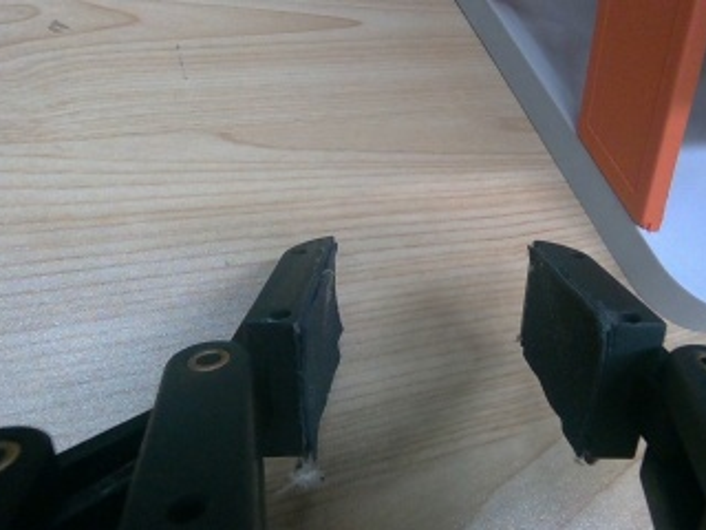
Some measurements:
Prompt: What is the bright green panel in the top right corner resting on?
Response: The panel is orange, not green.

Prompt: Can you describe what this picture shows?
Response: A black two-fingered gripper is open above a light wood-grain surface, with part of a grey-edged, pale object and an upright orange piece at the upper right.

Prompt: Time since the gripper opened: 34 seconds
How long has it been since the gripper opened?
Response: 34 seconds

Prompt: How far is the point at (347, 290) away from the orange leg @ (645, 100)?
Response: Roughly 9 centimetres.

